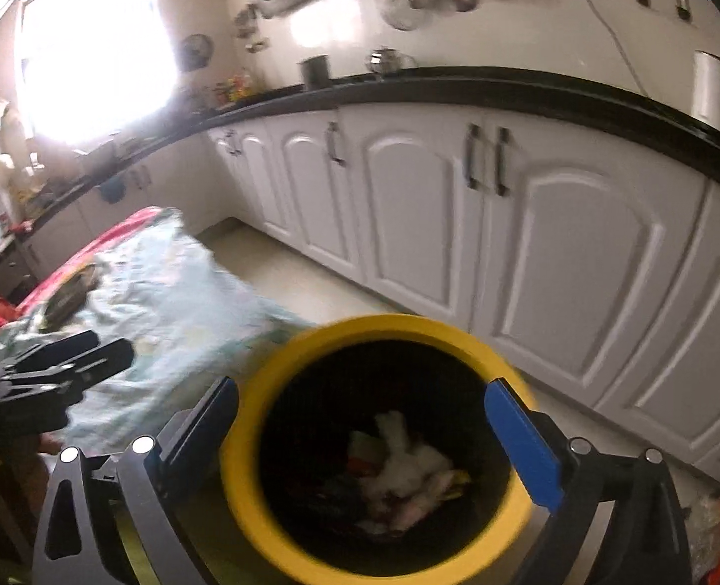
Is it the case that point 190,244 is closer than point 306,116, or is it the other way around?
point 190,244

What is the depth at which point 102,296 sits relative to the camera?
38.3 cm

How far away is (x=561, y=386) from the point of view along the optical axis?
60.6cm

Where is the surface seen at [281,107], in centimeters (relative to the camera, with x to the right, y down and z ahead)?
(-24.3, -57.3, 80.2)

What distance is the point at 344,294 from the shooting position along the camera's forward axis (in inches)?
46.26

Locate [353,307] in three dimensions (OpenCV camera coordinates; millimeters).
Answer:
(-24, 53, 1114)

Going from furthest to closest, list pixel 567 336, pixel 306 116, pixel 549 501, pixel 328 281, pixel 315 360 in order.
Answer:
pixel 328 281 > pixel 306 116 > pixel 567 336 > pixel 315 360 > pixel 549 501

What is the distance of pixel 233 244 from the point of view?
5.350 ft

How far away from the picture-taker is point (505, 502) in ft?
0.573

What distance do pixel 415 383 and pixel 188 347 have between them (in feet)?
0.846

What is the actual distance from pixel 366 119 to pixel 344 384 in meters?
0.579

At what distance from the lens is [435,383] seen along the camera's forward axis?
1.077ft

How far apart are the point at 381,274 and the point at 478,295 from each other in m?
0.340

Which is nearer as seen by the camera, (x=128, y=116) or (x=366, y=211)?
(x=366, y=211)

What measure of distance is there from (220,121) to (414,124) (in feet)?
3.546

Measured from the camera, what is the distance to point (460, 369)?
296mm

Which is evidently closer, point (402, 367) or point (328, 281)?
point (402, 367)

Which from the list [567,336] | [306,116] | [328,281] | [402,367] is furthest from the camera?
[328,281]

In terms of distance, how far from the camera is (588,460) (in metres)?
0.056

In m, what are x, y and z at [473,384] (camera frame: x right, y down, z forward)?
(0.116, 0.094, 0.287)

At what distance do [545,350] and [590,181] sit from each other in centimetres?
39.9

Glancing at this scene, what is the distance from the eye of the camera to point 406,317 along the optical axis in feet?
1.050

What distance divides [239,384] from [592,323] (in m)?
0.606
